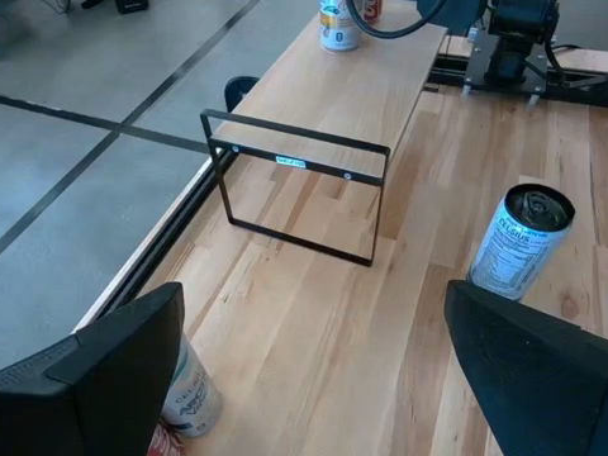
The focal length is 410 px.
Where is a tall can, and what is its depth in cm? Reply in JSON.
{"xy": [340, 27], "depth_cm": 52.7}
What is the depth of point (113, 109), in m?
2.376
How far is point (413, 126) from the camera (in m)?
0.670
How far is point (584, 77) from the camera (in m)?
0.667
